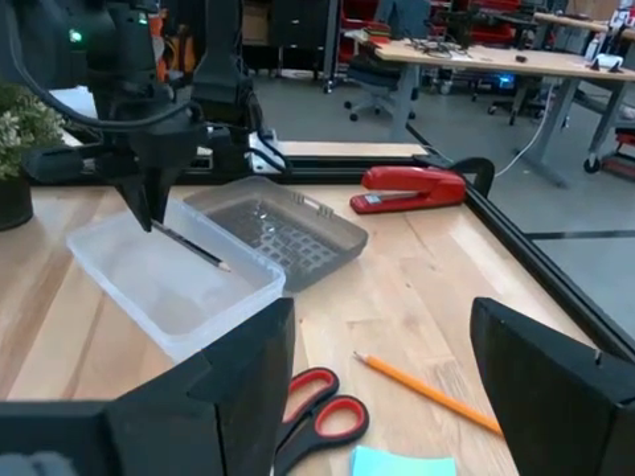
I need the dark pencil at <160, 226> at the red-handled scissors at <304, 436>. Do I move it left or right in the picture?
right
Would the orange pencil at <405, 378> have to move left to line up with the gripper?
yep
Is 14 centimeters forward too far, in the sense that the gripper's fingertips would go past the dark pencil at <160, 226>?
nope
